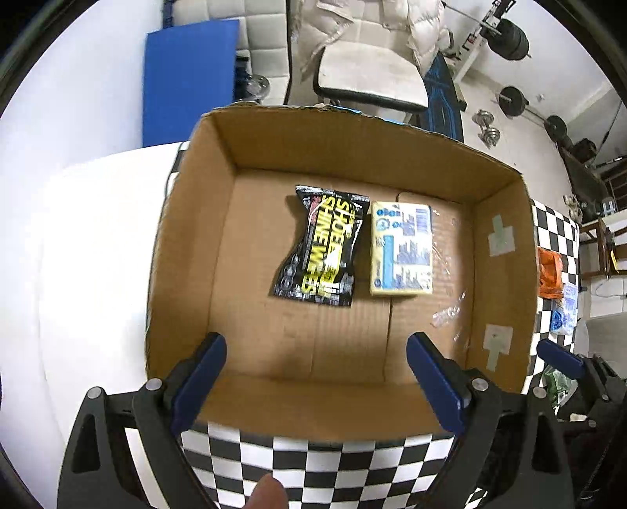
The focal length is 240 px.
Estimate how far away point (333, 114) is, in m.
0.186
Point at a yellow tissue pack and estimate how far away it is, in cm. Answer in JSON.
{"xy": [401, 248], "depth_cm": 23.4}
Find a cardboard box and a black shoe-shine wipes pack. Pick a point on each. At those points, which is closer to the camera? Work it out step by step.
Cardboard box: pixel (188, 243), depth ≈ 20.2 cm
Black shoe-shine wipes pack: pixel (319, 246), depth ≈ 24.8 cm
Depths: 20.2 < 24.8
Closer: cardboard box
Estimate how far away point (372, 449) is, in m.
0.254
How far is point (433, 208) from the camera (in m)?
0.285
